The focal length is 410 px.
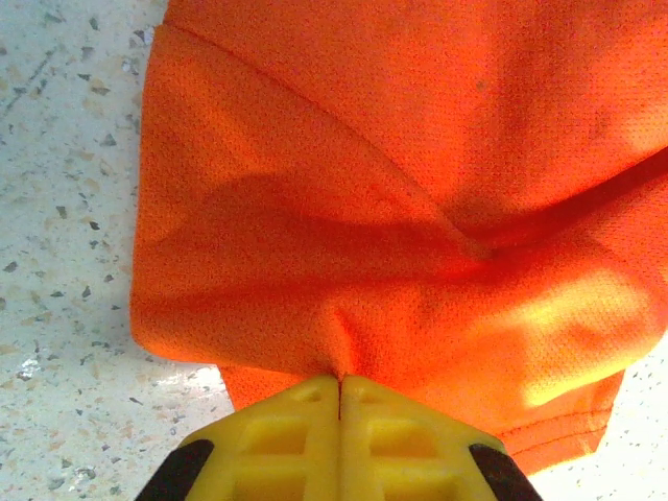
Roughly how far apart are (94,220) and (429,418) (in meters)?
0.086

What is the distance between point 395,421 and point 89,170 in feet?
0.282

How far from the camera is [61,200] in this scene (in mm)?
93

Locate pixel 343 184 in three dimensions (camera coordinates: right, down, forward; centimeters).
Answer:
(0.3, -1.8, 11.1)

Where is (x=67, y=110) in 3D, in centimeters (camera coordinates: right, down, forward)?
(-5.9, -3.1, 9.0)

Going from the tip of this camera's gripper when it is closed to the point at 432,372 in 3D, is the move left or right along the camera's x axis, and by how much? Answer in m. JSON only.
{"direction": "right", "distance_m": 0.029}

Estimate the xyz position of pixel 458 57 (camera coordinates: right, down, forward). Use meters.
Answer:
(0.035, -0.055, 0.115)

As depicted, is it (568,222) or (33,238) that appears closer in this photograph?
(33,238)

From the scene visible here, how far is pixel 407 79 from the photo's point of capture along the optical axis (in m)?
0.112

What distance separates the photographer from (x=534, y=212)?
0.131 metres

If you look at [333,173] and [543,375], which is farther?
[543,375]

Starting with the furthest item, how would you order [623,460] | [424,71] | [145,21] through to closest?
[623,460]
[424,71]
[145,21]

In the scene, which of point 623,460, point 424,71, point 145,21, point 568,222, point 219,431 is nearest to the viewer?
point 219,431

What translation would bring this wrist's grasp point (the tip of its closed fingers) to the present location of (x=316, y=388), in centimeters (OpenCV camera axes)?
(-0.5, -0.6, -1.1)

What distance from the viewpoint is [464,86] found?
11.7cm

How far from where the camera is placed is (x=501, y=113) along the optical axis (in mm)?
122

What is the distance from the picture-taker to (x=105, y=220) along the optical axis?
97mm

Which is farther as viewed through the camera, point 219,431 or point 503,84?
point 503,84

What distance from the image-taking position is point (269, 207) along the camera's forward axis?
0.356 feet

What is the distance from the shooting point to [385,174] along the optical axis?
0.113 meters

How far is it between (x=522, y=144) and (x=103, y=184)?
0.384 feet

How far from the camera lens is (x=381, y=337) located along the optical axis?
0.114m

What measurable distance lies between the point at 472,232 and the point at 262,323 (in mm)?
71

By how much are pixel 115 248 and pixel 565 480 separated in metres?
0.197

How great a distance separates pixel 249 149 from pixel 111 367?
67 millimetres

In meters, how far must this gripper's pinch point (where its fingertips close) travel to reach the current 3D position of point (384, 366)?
0.028

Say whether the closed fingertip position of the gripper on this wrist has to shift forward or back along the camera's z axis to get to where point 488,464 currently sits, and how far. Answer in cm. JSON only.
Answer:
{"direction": "back", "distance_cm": 3.6}
